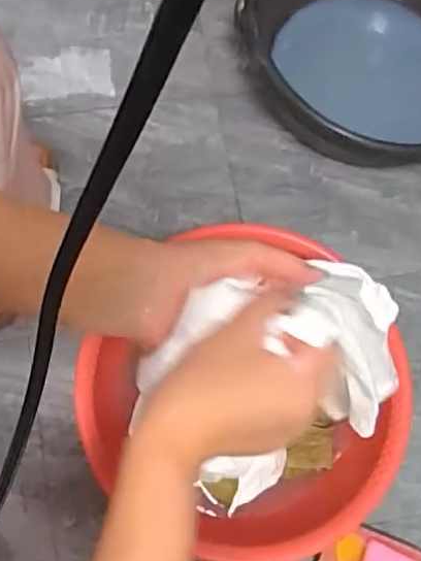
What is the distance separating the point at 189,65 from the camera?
3.408 ft

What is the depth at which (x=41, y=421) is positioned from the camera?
2.682 feet

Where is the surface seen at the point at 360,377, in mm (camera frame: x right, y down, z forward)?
(120, 80, 517)

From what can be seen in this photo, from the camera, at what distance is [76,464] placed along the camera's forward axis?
2.612 feet

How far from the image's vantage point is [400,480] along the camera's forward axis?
2.741 feet

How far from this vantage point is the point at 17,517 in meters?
0.759

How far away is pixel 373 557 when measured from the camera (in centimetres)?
78.6

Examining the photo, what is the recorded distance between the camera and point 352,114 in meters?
0.966

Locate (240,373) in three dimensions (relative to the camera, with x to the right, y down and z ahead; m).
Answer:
(0.015, 0.050, 0.333)

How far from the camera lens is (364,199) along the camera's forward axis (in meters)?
0.936

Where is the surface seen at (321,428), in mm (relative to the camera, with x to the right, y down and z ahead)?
(136, 186, 792)

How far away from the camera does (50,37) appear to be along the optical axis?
3.222ft
